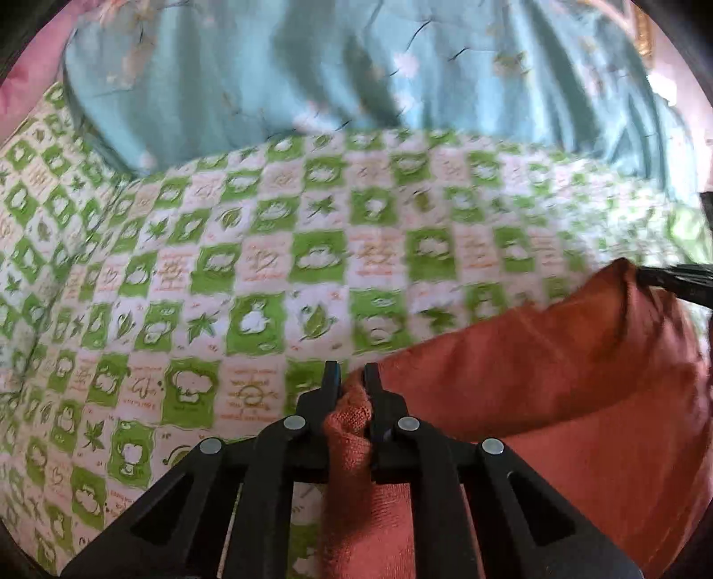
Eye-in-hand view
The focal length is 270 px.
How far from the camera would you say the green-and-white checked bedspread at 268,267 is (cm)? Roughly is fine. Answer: 19cm
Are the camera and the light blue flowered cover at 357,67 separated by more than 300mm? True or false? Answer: False
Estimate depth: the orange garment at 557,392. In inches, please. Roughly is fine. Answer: 4in
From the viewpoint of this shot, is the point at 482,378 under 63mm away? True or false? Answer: False
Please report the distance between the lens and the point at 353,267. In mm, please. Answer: 186mm
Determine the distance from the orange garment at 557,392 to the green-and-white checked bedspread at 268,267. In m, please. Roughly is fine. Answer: 0.20m
